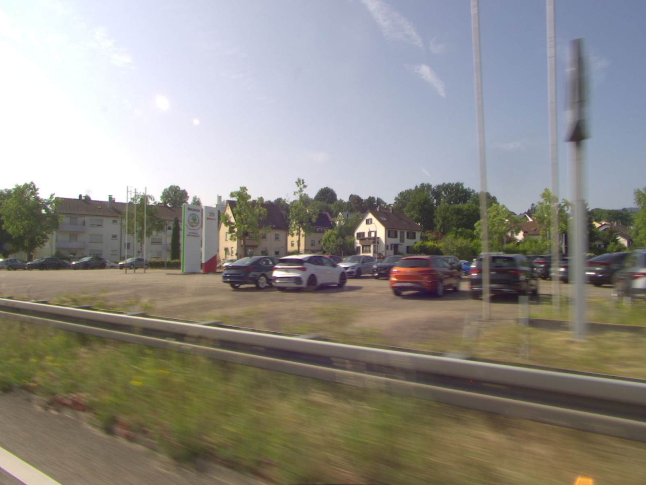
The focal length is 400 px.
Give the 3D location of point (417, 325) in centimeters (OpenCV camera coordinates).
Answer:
(217, 182, 902)

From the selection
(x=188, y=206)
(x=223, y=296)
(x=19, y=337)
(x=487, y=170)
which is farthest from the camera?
(x=188, y=206)

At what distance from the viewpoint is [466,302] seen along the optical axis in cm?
1237

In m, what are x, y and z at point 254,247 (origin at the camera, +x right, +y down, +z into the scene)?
(-12.19, 0.86, 71.09)

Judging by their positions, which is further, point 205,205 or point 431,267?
point 205,205

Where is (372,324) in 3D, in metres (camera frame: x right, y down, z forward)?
(1.18, 1.89, 9.45)

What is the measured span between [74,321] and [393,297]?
35.5 ft

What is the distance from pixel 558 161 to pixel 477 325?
158 inches

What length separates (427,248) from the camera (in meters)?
73.6

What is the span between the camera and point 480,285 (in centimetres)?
1218

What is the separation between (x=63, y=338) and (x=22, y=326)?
4.56 feet

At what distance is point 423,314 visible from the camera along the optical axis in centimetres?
1032

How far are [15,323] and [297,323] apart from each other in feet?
18.4

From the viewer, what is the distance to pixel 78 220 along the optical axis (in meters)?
70.7

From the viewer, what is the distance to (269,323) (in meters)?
10.3

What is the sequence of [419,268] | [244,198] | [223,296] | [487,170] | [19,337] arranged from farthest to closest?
1. [244,198]
2. [223,296]
3. [419,268]
4. [487,170]
5. [19,337]

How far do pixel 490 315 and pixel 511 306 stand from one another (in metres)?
3.01

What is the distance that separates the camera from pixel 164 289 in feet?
62.7

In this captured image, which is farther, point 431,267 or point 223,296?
point 223,296

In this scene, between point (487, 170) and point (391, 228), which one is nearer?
point (487, 170)

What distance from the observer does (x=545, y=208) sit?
187 feet

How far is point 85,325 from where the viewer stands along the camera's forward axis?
16.5 ft

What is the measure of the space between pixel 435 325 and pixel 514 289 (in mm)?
4127
